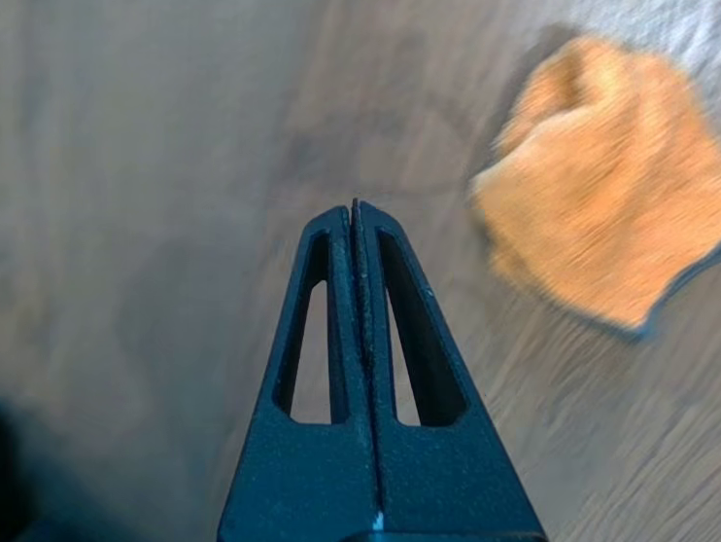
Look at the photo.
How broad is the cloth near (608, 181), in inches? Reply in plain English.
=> The cloth near (608, 181) is roughly 5.1 inches across.
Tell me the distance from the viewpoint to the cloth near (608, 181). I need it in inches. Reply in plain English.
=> The distance between the camera and the cloth near (608, 181) comes out to 11.7 inches.
